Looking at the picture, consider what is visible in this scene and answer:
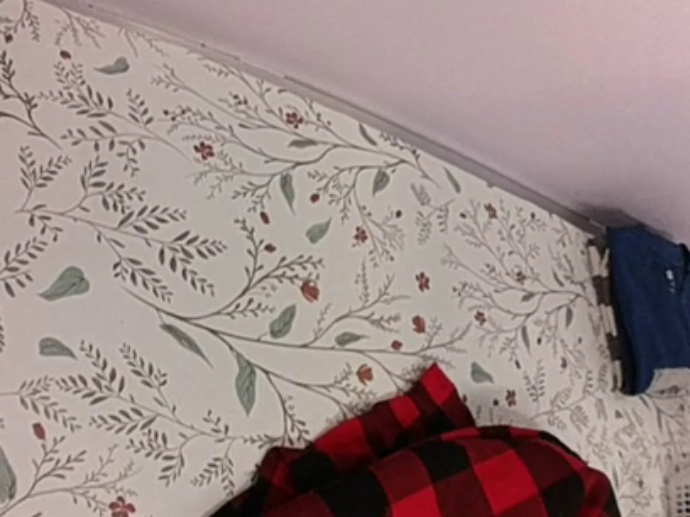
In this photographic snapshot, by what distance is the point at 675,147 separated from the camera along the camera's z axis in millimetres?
579

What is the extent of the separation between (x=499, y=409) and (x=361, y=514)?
0.697 ft

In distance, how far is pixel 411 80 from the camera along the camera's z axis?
498mm

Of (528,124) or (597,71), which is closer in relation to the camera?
(597,71)

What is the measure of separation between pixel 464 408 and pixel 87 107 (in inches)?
14.45

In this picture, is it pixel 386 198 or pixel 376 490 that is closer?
pixel 376 490

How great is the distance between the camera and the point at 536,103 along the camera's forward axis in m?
0.52

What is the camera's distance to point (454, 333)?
1.618 feet

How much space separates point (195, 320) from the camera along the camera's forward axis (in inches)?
14.07

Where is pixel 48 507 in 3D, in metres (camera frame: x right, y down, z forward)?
(-0.161, 0.134, 0.264)

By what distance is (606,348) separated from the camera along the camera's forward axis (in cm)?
64.8

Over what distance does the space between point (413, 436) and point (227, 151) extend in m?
0.26

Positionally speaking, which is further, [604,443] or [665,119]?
[604,443]

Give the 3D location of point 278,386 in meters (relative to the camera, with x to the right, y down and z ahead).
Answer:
(-0.045, 0.085, 0.376)

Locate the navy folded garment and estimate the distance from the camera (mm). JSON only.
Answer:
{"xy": [662, 303], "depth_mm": 663}

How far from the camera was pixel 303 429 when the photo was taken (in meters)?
0.38

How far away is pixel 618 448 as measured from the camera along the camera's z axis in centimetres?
60.3

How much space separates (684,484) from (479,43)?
60.6cm
